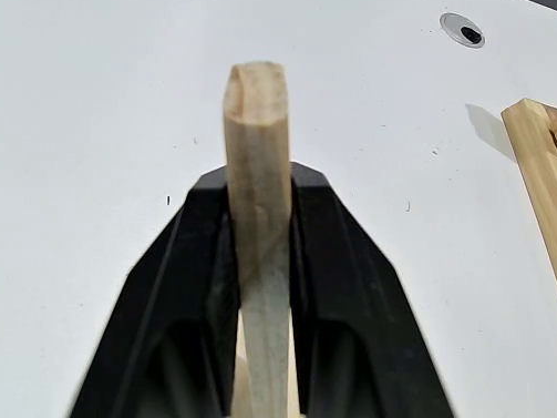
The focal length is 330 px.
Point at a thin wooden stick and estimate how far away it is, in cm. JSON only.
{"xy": [257, 95], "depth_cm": 6.7}
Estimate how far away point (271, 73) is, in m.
0.073
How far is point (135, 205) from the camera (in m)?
0.195
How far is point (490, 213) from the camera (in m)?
0.270
